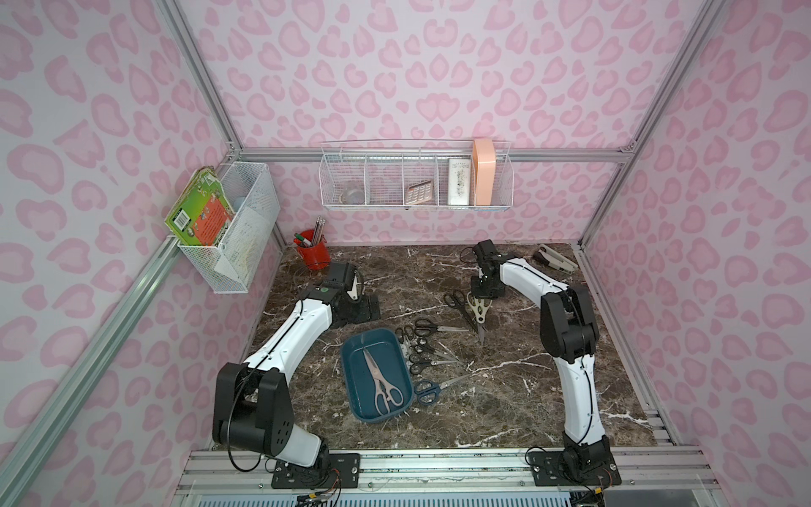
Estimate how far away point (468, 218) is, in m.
1.187
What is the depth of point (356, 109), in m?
0.894
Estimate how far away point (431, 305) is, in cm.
105.9
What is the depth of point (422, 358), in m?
0.932
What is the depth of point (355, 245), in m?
1.239
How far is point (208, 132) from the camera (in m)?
0.853
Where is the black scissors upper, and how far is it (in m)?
(457, 299), 1.061 m
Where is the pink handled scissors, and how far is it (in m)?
(387, 395), 0.854 m
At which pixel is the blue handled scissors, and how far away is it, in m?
(427, 391), 0.867 m
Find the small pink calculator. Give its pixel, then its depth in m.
(421, 192), 0.964 m
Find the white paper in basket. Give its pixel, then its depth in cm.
(246, 235), 87.0 cm
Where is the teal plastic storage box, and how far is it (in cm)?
(387, 347), 94.2 cm
